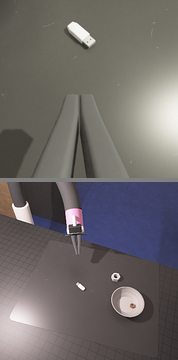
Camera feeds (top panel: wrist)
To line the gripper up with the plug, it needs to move 0.3 cm to the right.
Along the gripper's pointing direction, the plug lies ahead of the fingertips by 12.5 cm.
